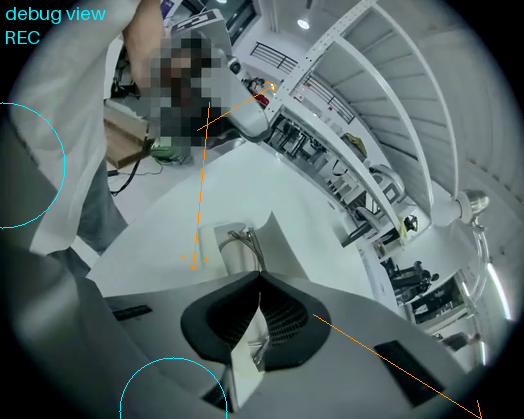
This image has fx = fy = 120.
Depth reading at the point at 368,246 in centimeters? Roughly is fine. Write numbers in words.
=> one hundred sixteen centimetres
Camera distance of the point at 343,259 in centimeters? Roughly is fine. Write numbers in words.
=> thirty-one centimetres
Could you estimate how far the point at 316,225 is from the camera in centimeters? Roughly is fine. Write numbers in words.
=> thirty-four centimetres
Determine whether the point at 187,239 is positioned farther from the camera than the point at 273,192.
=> no
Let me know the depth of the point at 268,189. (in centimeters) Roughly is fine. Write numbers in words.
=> thirty-two centimetres
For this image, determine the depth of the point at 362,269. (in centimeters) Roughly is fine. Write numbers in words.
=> thirty-four centimetres
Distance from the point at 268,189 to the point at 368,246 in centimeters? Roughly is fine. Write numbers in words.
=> one hundred fifty-nine centimetres
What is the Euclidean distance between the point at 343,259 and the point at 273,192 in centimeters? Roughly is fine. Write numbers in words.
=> twenty-eight centimetres
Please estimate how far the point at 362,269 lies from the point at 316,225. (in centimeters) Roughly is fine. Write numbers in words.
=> twenty-six centimetres
